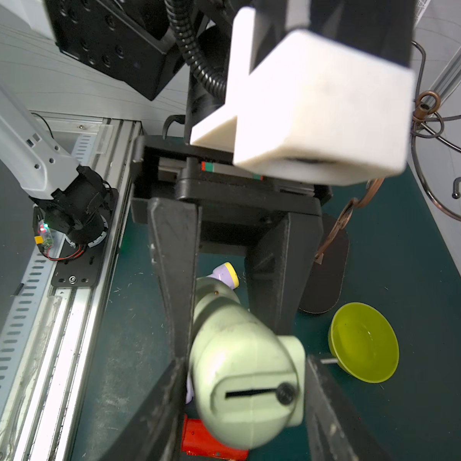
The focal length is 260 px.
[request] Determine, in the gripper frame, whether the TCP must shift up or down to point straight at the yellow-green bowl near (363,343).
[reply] down
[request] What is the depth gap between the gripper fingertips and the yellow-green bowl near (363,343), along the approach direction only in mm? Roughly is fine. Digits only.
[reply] 263
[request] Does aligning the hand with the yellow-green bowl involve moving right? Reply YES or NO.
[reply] YES.
